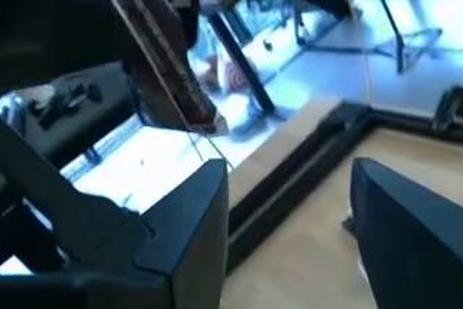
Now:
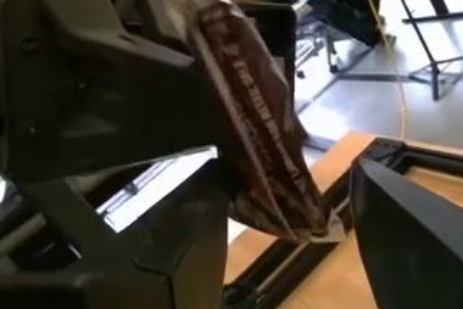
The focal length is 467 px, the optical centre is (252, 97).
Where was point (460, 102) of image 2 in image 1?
[423, 75]
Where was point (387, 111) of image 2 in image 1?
[353, 82]
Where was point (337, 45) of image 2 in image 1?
[305, 17]
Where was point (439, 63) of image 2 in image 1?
[404, 37]
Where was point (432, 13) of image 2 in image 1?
out of view
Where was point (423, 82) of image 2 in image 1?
[388, 55]
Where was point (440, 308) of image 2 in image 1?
on the gripper
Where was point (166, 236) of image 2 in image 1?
on the gripper
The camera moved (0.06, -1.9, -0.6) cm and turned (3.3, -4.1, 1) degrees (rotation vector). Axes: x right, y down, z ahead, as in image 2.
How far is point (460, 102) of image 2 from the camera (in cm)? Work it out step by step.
Match in image 1: (423, 75)
Lens distortion: small
Corrected for the turn = (423, 75) rotated by (-3.3, 4.1, -1) degrees = (462, 98)
Disparity in y = 98 - 102 = -4 px, too small to triangulate
Depth by eye ~ 237.6 cm
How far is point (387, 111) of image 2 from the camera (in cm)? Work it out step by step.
Match in image 1: (353, 82)
Lens distortion: small
Corrected for the turn = (353, 82) rotated by (-3.3, 4.1, -1) degrees = (389, 107)
Disparity in y = 107 - 111 = -4 px, too small to triangulate
Depth by eye ~ 272.0 cm
